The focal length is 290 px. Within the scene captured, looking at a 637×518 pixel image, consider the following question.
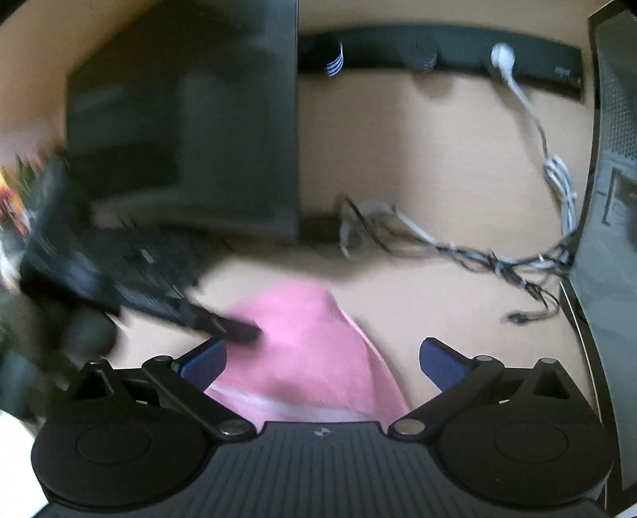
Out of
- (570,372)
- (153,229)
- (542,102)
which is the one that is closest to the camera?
(570,372)

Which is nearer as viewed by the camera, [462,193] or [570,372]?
[570,372]

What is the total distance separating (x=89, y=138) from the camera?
1.506 ft

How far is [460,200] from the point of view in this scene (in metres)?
0.434

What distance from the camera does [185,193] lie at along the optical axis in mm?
396

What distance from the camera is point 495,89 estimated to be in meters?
0.330

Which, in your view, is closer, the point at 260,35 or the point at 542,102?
the point at 260,35

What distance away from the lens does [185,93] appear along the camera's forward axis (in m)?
0.328

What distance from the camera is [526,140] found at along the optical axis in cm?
34.4

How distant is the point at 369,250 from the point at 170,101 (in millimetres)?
401

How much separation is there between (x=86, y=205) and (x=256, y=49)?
1.937 feet

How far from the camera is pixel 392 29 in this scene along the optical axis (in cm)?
32.7

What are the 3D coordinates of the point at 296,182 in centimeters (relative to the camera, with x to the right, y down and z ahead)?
(-3.1, -9.8, 31.7)

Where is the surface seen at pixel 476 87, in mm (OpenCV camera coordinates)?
(229, -276, 342)

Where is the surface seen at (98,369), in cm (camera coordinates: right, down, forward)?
(-6.8, 2.9, 6.7)

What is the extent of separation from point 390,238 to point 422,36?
1.109ft

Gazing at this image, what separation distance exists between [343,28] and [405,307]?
43.8cm

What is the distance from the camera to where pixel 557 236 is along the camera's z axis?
0.379m

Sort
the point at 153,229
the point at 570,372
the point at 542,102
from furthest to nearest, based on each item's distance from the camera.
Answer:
the point at 153,229 → the point at 542,102 → the point at 570,372

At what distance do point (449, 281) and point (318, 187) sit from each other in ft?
0.918

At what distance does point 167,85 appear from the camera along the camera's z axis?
1.092 feet

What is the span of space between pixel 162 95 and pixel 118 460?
47.6 centimetres
